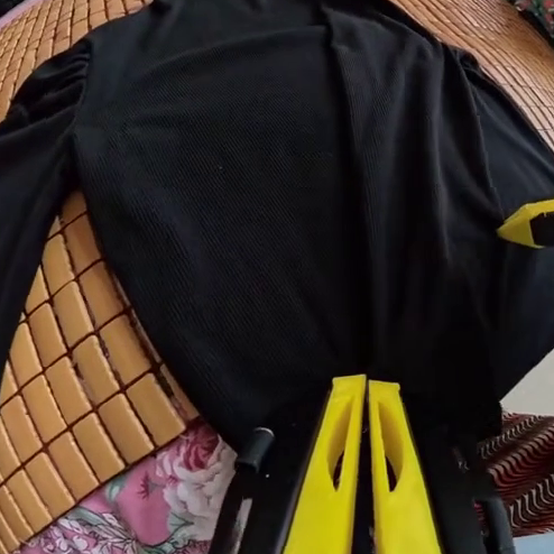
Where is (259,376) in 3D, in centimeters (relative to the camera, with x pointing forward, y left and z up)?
(18.0, 1.2, -5.6)

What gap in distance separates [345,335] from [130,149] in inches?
8.02

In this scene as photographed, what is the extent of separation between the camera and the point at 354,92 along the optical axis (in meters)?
0.246

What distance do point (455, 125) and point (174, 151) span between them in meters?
0.232

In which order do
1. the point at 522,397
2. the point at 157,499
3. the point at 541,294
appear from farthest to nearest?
1. the point at 522,397
2. the point at 541,294
3. the point at 157,499

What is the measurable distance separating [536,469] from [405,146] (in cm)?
44.5

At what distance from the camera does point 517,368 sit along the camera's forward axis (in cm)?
21.7

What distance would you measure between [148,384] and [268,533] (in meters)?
0.147

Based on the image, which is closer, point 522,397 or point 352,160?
point 352,160

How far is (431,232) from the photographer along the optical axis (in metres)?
0.205

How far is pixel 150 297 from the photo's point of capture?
187mm

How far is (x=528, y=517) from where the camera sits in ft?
0.675

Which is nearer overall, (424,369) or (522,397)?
(424,369)

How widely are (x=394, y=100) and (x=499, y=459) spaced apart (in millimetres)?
511

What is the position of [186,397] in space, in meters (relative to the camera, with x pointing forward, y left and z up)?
(0.180, 0.057, -0.067)

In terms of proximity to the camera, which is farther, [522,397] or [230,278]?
[522,397]

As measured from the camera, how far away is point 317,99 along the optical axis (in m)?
0.241

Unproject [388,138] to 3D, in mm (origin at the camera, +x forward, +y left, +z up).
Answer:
(231, -78, 112)

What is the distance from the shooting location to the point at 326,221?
8.12 inches

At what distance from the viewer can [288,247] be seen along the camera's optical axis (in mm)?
202

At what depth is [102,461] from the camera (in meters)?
0.167

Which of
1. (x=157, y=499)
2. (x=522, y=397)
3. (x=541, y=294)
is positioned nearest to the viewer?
(x=157, y=499)

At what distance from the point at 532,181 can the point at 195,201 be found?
0.314 metres
